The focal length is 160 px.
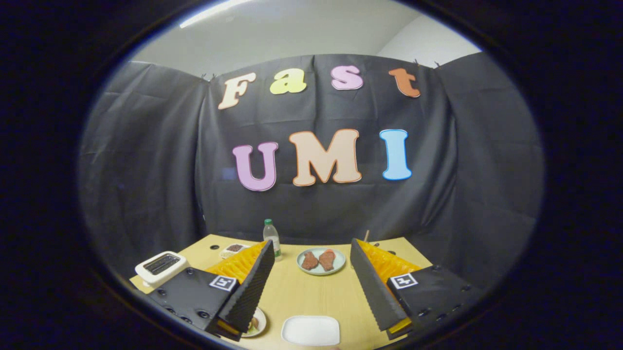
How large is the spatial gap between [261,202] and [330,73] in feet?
3.20

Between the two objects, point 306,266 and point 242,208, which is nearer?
point 306,266

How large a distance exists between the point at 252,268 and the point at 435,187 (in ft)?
3.21

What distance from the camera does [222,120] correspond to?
33.04 inches

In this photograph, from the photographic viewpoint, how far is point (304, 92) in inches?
30.71

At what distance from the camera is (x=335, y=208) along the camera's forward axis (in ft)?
2.69

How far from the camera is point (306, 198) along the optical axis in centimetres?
82.9

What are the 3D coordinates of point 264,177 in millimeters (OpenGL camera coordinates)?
(-284, 23, -837)

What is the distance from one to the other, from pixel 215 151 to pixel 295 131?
0.54 meters

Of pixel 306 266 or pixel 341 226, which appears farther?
pixel 341 226

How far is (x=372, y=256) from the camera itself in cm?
10.6

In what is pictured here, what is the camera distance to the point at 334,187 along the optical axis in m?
0.81

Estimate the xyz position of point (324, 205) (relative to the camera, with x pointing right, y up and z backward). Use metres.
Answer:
(0.045, -0.147, -0.824)

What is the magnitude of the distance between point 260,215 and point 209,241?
0.36m

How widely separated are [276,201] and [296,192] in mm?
130

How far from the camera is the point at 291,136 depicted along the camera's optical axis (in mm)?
800

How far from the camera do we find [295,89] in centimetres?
78.8

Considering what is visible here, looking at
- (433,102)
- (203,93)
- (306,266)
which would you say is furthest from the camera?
(203,93)

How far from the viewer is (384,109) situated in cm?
73.8

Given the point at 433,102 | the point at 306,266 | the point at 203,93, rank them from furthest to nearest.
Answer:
the point at 203,93 > the point at 433,102 > the point at 306,266

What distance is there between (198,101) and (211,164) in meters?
0.61

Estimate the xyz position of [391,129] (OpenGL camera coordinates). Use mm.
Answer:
(402, 320, -748)

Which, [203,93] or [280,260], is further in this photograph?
[203,93]
